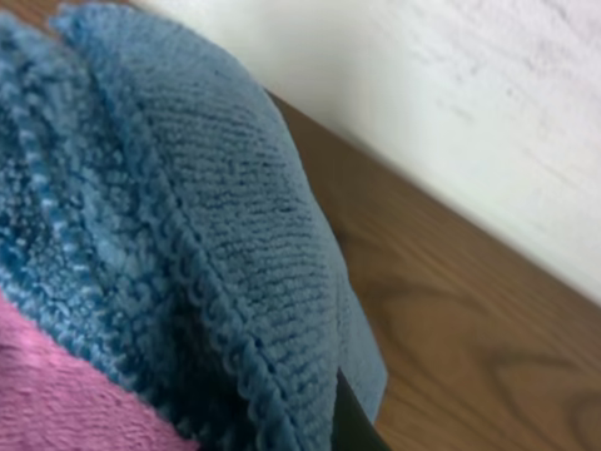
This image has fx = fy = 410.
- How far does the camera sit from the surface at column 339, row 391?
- 71mm
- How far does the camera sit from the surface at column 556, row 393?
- 336mm
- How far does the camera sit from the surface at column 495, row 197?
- 344mm
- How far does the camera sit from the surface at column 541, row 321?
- 351mm
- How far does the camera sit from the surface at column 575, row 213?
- 341mm
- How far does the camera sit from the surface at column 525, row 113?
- 293mm
